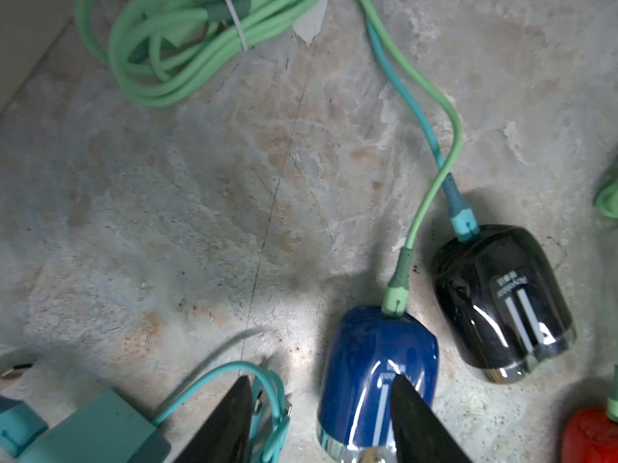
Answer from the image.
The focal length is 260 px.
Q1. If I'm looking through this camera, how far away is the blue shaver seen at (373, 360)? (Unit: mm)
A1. 122 millimeters

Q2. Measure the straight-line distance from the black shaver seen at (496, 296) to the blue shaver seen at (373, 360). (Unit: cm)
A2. 6.5 centimeters

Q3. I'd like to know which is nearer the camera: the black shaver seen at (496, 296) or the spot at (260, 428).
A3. the black shaver seen at (496, 296)

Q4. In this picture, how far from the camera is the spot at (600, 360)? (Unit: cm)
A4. 15.9 centimeters

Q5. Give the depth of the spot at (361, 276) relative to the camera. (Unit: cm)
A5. 14.3 centimeters

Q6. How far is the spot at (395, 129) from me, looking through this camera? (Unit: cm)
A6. 13.4 centimeters

